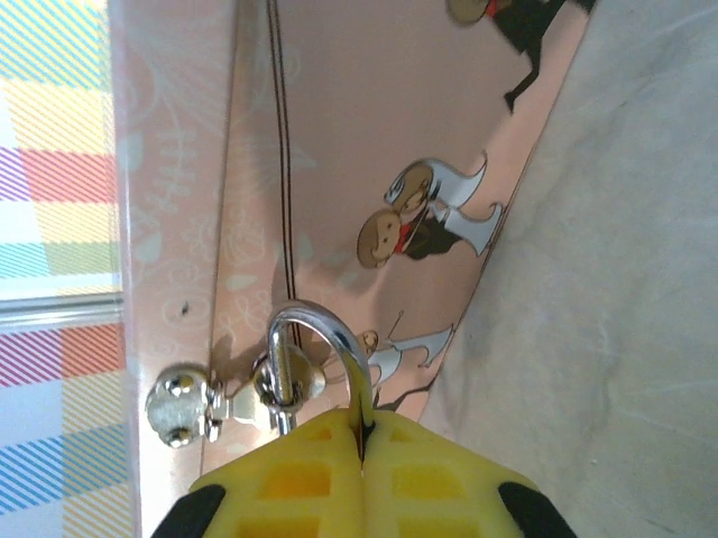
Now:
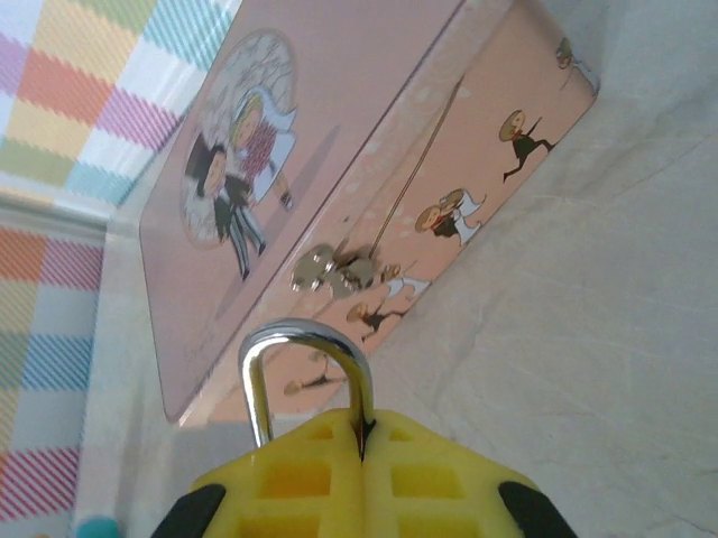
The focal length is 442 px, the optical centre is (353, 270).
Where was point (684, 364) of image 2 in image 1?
out of view
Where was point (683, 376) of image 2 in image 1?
out of view
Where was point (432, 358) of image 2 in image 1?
[530, 434]
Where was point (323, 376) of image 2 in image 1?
hidden
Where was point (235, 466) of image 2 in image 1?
on the gripper
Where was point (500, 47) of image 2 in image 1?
out of view
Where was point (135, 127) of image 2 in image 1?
hidden
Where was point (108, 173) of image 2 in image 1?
hidden
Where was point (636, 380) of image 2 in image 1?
out of view
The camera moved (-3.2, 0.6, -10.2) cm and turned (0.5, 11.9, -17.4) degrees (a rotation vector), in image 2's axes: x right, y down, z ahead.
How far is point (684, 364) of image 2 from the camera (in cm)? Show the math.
Match in image 1: out of view, so can't triangulate
Depth by eye ≈ 14.2 cm
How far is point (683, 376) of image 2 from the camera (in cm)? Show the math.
Match in image 1: out of view, so can't triangulate
Depth by eye ≈ 14.2 cm
